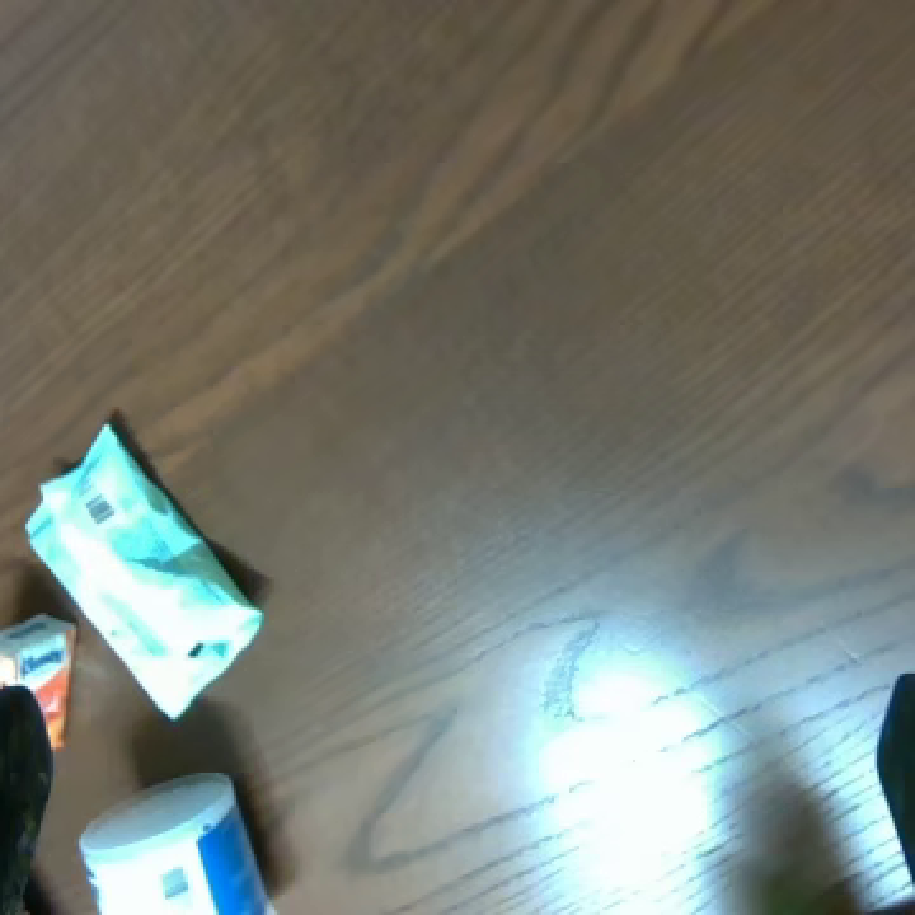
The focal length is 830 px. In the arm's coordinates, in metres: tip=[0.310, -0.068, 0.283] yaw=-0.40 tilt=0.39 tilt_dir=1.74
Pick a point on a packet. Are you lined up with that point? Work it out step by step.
Packet: at (138, 570)
Where the gripper would land: (592, 467)
Offset right in the picture ≈ -0.220 m
Offset up in the picture ≈ -0.056 m
Picture right, in the arm's axes = (cos(yaw), sin(yaw)) = (cos(-0.40), sin(-0.40)) = (0.921, -0.389)
Picture up, in the arm's axes = (-sin(yaw), cos(yaw)) = (0.389, 0.921)
Move = offset right * picture right + offset up * picture up = -0.220 * (0.921, -0.389) + (-0.056) * (0.389, 0.921) = (-0.224, 0.034) m
Target = tip + move = (0.310, -0.068) + (-0.224, 0.034) = (0.086, -0.034) m
Length of the move = sqrt((-0.224)^2 + 0.034^2) = 0.227 m
Lined up (within 0.02 m)? 0.227 >= 0.02, so no
